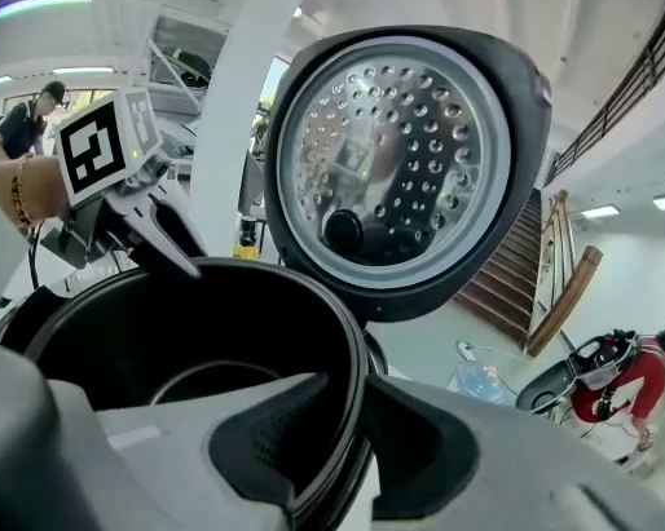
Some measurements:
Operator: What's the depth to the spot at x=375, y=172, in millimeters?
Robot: The spot at x=375, y=172 sits about 159 millimeters away.
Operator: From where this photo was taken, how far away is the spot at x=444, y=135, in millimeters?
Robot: Maybe 114 millimeters.
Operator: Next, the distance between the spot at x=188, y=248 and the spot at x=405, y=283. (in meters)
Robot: Around 0.249 meters, point to point.
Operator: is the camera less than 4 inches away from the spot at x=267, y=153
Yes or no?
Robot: no
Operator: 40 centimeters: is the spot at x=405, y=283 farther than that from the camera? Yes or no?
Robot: no
